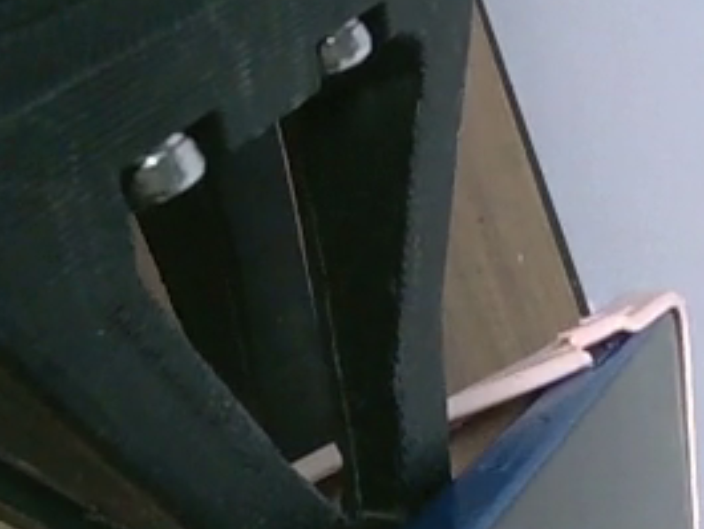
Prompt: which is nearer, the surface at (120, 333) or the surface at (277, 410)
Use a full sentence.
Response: Checking the surface at (120, 333) against the surface at (277, 410), the one with less depth is the surface at (120, 333).

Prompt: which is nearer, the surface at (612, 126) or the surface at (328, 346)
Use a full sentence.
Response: Checking the surface at (612, 126) against the surface at (328, 346), the one with less depth is the surface at (328, 346).

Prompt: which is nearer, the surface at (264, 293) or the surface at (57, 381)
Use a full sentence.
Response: Checking the surface at (264, 293) against the surface at (57, 381), the one with less depth is the surface at (57, 381).

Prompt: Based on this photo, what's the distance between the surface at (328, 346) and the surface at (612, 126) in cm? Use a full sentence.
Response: The Euclidean distance from the surface at (328, 346) to the surface at (612, 126) measures 52.5 cm.

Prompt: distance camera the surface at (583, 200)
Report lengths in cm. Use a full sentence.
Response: The surface at (583, 200) has a depth from the camera of 61.4 cm.

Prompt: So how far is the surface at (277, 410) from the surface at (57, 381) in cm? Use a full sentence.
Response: The real-world distance between the surface at (277, 410) and the surface at (57, 381) is approximately 5.3 cm.

